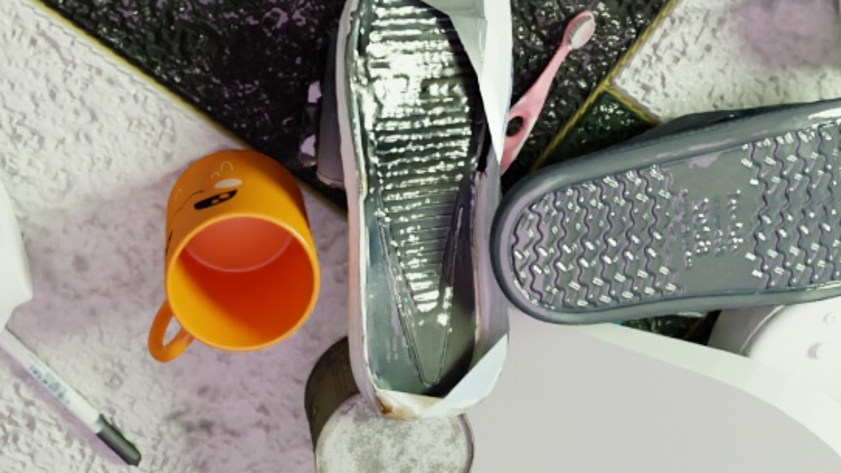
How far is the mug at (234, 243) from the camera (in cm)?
75.6
